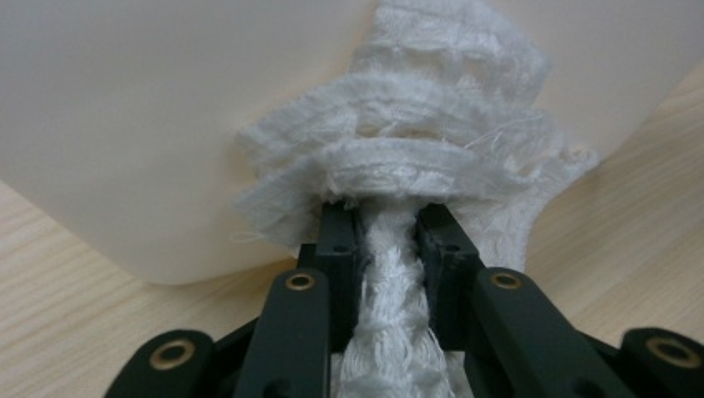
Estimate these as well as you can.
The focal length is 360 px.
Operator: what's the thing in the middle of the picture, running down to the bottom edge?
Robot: a bunched-up white woven cloth
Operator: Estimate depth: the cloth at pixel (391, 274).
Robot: about 83 mm
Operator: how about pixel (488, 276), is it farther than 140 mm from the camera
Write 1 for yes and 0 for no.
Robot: 0
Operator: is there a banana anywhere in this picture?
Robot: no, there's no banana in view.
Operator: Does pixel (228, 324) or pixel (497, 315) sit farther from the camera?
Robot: pixel (228, 324)
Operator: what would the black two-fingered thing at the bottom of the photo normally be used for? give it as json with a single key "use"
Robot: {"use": "gripping and picking up objects"}
